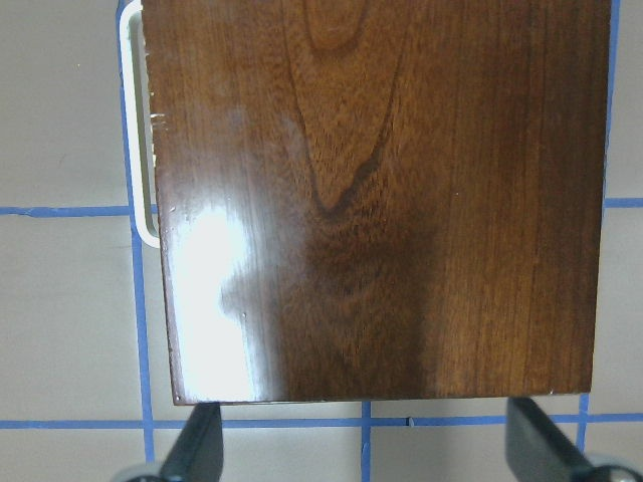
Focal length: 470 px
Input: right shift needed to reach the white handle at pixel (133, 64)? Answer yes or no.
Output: No.
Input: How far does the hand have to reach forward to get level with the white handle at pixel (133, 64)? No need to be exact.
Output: 0.17 m ahead.
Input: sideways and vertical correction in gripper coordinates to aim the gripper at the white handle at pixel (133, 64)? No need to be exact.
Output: Shift 0.14 m left and 0.16 m up.
